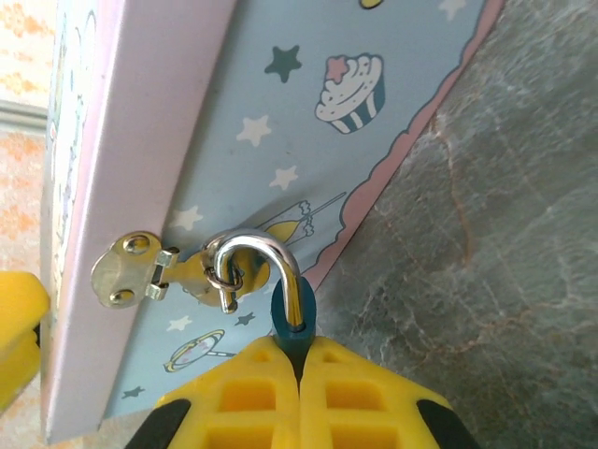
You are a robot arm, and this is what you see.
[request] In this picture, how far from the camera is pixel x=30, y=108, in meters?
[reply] It's 0.64 m away.
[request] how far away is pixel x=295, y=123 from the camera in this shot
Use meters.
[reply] It's roughly 0.08 m from the lens.
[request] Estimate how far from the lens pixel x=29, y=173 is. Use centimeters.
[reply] I'd estimate 64 cm.
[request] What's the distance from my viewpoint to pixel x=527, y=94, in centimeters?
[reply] Its depth is about 8 cm.
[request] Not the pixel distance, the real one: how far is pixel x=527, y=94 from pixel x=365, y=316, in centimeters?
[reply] About 7 cm apart.
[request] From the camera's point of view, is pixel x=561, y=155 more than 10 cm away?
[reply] Nope
